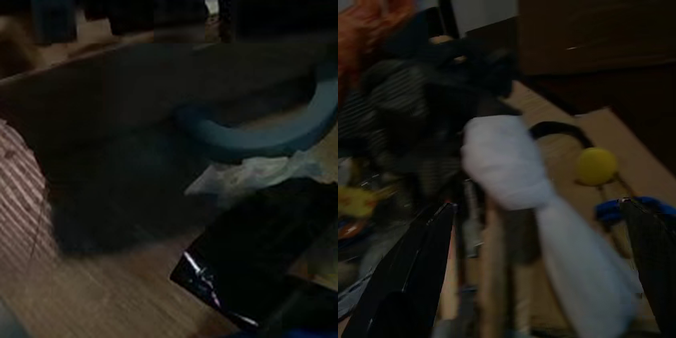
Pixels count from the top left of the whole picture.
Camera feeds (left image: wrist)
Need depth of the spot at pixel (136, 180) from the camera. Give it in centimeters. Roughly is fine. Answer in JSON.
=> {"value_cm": 24}
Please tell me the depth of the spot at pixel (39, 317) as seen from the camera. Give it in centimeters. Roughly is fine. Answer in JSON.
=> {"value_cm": 21}
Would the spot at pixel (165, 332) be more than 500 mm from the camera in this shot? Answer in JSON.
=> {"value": false}
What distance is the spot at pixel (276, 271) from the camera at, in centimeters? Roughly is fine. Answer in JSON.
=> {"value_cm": 18}
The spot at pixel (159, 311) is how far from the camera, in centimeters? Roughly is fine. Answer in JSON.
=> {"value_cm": 20}
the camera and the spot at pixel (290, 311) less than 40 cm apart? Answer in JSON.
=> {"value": true}
